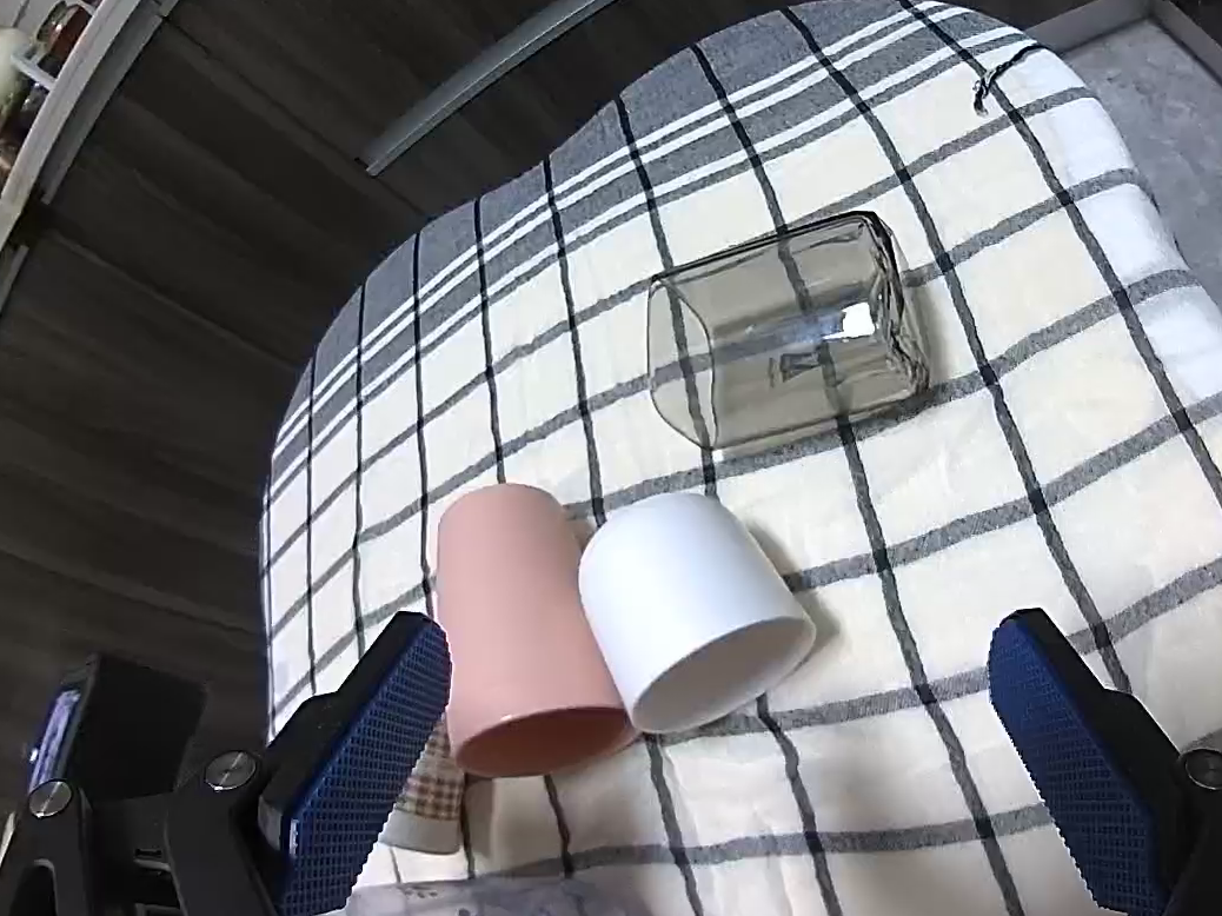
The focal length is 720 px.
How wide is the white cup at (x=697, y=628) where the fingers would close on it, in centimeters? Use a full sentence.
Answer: A gripper closing on the white cup at (x=697, y=628) needs an opening of about 6.2 centimeters.
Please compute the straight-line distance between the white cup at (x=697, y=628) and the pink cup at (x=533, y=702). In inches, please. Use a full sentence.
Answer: In the real scene, the white cup at (x=697, y=628) and the pink cup at (x=533, y=702) are separated by 2.5 inches, point to point.
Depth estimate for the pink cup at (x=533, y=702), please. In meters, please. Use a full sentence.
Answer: Along the camera's viewing axis, the pink cup at (x=533, y=702) is 0.220 meters out.
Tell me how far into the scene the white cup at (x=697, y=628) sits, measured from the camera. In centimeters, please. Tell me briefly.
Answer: The depth of the white cup at (x=697, y=628) is 20.7 centimeters.
